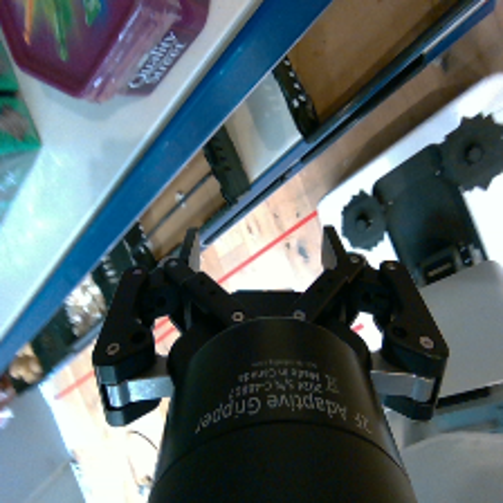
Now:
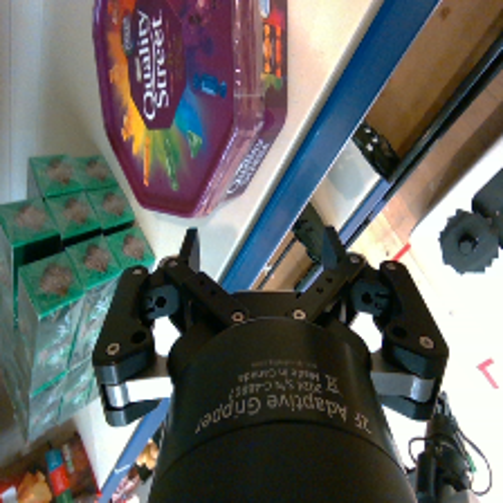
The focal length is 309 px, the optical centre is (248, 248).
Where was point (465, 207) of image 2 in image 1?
[367, 190]
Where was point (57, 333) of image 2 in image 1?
out of view
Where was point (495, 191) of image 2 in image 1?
[391, 183]
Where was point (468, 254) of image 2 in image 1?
[361, 232]
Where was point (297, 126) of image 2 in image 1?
[218, 35]
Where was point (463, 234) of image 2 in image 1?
[361, 214]
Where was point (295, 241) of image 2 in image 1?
[210, 175]
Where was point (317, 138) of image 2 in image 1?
[236, 58]
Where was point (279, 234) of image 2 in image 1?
[185, 154]
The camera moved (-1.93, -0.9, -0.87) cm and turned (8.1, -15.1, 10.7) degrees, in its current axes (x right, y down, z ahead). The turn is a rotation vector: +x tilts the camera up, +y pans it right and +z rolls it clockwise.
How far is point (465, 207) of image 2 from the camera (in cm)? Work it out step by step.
In image 1: (367, 190)
Lens distortion: too large to triangulate
Depth by eye ≈ 69.4 cm
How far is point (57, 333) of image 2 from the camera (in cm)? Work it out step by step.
In image 1: out of view, so can't triangulate
Depth by eye ≈ 34.1 cm
